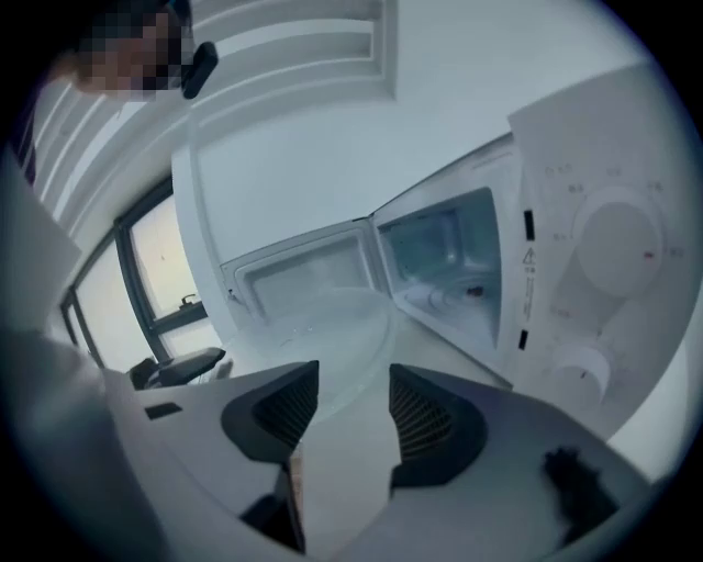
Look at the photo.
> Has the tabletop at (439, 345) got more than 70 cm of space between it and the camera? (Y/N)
N.
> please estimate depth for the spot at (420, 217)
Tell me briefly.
The spot at (420, 217) sits 38.8 cm from the camera.
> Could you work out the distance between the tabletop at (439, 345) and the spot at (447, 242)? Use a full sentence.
The vector from the tabletop at (439, 345) to the spot at (447, 242) has a length of 30.7 cm.
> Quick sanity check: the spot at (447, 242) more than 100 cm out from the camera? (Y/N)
N.
